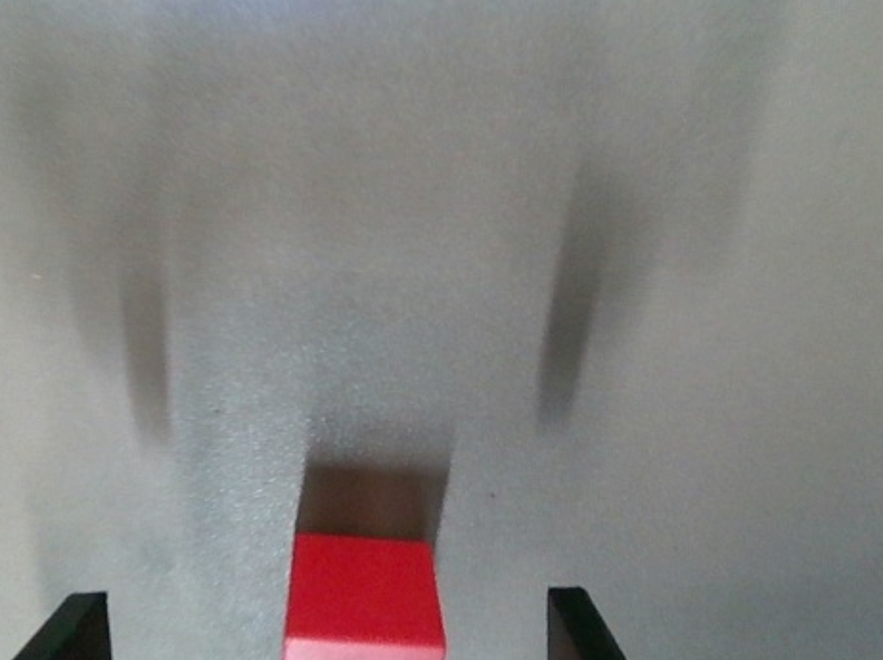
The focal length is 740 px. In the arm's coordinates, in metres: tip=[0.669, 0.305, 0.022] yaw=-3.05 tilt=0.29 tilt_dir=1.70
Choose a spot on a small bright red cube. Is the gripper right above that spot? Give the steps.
Small bright red cube: pixel (364, 641)
Where the gripper would land: (329, 601)
Gap right in the image ≈ 0.008 m
Gap up in the image ≈ -0.004 m
Image right, in the arm's axes = (cos(yaw), sin(yaw)) = (cos(-3.05), sin(-3.05)) = (-0.996, -0.091)
Image up, in the arm's axes = (-sin(yaw), cos(yaw)) = (0.091, -0.996)
Move = gap right × image right + gap up × image up = 0.008 × (-0.996, -0.091) + (-0.004) × (0.091, -0.996) = (-0.008, 0.003) m
Goal = tip + move = (0.669, 0.305) + (-0.008, 0.003) = (0.661, 0.308) m
Length of the move = √((-0.008)² + 0.003²) = 0.009 m
Lined up (within 0.02 m)? 0.009 < 0.02, so yes
